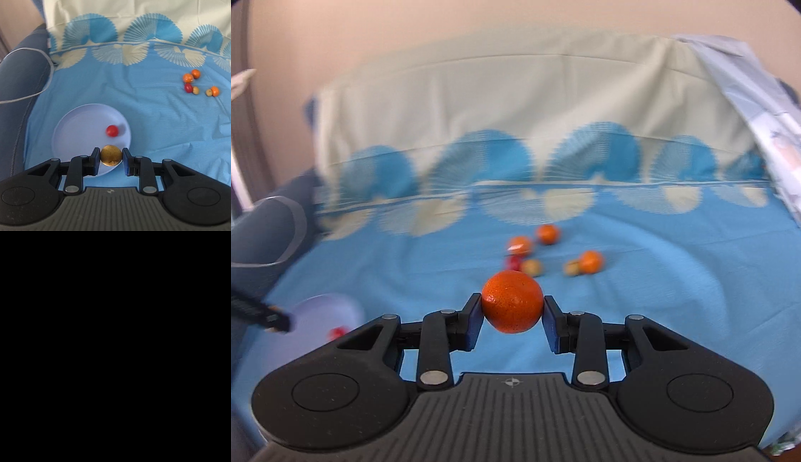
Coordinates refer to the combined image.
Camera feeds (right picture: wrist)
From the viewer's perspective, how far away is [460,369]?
0.28m

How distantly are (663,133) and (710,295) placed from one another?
0.47 m

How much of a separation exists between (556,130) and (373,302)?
52.6cm

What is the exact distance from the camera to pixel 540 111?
587mm

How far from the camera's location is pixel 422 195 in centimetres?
65.2

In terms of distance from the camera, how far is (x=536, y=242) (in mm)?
479

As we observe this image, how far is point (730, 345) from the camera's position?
23.4 centimetres

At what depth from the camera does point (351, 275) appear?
436 mm

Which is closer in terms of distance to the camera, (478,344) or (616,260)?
(478,344)

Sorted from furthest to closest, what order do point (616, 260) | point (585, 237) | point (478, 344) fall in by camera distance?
point (585, 237) > point (616, 260) > point (478, 344)

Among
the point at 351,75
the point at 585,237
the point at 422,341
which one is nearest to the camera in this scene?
the point at 422,341

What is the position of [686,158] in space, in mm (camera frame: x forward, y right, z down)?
(620, 493, -229)

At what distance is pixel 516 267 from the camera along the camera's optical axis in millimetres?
407

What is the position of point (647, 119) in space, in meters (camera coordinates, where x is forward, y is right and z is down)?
(0.564, 0.338, -0.300)

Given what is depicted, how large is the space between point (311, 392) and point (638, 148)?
70.4 centimetres

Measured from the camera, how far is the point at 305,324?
12.85 inches

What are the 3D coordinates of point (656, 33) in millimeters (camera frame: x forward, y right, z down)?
(524, 424, -610)

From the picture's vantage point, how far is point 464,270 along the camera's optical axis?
0.43m

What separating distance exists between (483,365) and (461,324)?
0.21m

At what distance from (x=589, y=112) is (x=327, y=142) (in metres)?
0.69

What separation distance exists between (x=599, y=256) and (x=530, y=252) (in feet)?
0.37

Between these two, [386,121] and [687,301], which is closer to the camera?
[687,301]

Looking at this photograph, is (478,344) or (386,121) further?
(386,121)
